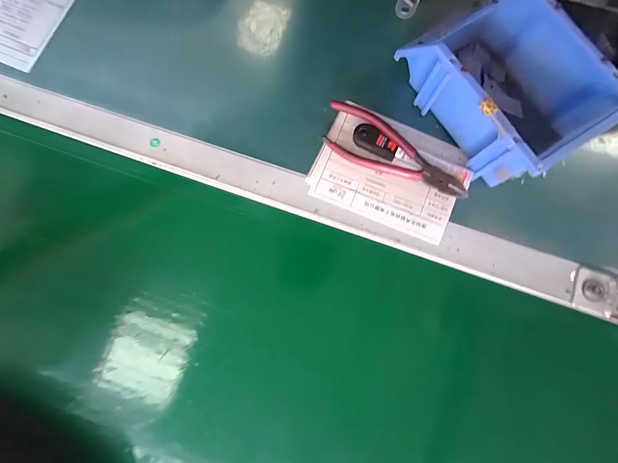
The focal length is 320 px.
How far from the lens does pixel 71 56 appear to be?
396 millimetres

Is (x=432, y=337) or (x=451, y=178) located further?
(x=432, y=337)

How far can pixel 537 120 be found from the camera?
34.6 cm

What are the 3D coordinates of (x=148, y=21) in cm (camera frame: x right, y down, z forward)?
(-22.7, -29.7, 44.3)

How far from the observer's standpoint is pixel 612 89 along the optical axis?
276 mm

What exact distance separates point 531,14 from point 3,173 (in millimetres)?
591

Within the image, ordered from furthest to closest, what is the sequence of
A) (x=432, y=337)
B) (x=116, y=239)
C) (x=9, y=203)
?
(x=432, y=337) > (x=116, y=239) > (x=9, y=203)

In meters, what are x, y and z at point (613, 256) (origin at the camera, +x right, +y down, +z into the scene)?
(0.322, 0.026, 0.339)

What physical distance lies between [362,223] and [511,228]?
213 mm

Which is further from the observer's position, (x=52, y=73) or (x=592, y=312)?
(x=52, y=73)

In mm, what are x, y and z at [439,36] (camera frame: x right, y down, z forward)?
(132, -197, 318)

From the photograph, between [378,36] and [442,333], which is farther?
[442,333]

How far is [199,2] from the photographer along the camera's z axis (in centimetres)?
46.2

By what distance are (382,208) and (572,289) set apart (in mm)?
203

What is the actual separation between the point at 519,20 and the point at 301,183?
0.270 metres

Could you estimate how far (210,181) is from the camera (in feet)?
1.110

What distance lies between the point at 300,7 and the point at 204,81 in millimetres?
182

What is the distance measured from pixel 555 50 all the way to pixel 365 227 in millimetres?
249

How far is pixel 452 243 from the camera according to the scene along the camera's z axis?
1.084 ft

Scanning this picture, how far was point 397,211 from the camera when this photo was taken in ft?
1.080

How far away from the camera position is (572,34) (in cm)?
28.4

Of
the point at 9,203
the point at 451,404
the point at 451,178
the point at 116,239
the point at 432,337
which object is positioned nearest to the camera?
the point at 451,178

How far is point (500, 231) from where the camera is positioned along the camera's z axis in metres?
0.400
